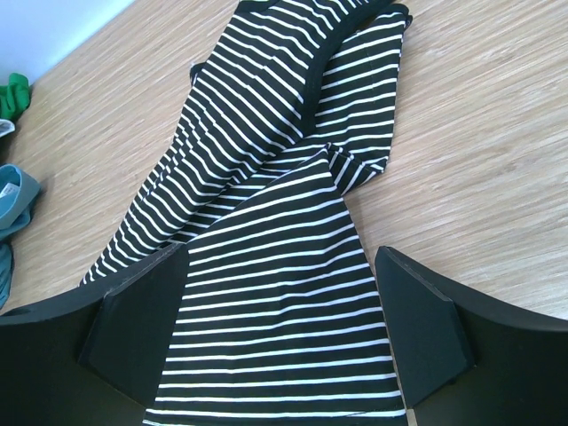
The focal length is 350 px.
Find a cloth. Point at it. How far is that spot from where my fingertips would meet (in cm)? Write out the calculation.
Where the fingertips would meet: pixel (278, 254), depth ≈ 14.9 cm
Cloth: pixel (14, 95), depth ≈ 53.3 cm
Ahead = object depth - fingertip depth = 53.3 - 14.9 = 38.4 cm
Right of the fingertips ≈ -41.7 cm
Down from the fingertips ≈ -20.0 cm
Total distance = √(ahead² + right² + down²) = √(38.4² + (-41.7)² + (-20.0)²) = 60.1 cm
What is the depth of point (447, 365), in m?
0.084
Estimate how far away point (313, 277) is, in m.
0.232
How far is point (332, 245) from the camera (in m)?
0.224
